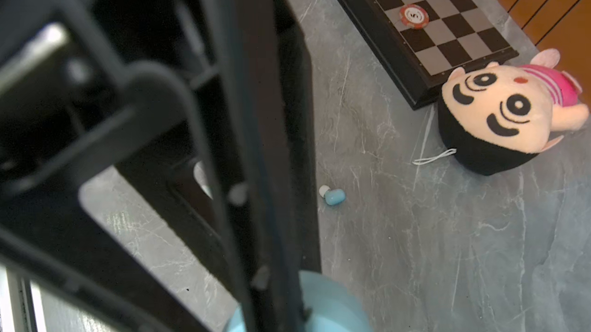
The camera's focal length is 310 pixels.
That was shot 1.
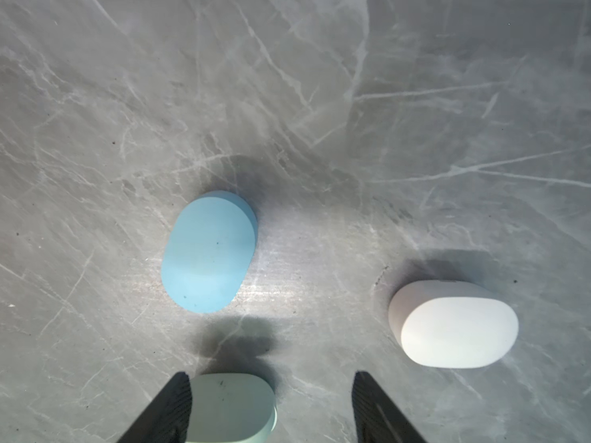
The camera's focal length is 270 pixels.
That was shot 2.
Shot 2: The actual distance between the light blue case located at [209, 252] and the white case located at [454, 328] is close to 0.13 meters.
